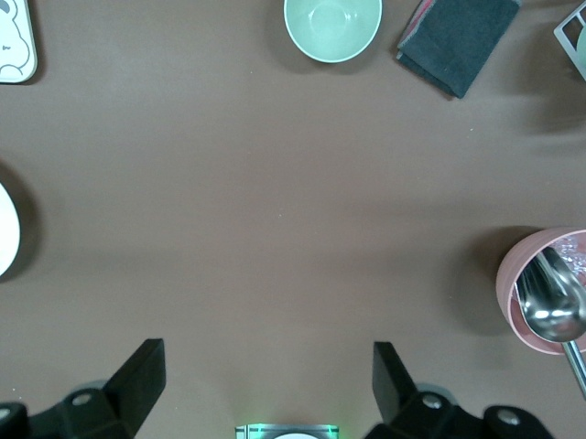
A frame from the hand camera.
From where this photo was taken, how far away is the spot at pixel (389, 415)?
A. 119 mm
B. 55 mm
A
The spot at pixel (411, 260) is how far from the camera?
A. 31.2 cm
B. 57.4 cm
B
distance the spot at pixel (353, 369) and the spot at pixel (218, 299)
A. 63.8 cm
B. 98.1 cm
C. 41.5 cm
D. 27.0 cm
D
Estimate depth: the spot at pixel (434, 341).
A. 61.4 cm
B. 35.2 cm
A
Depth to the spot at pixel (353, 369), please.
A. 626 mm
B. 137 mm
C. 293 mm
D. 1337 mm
A
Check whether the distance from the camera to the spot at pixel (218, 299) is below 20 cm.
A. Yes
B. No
B
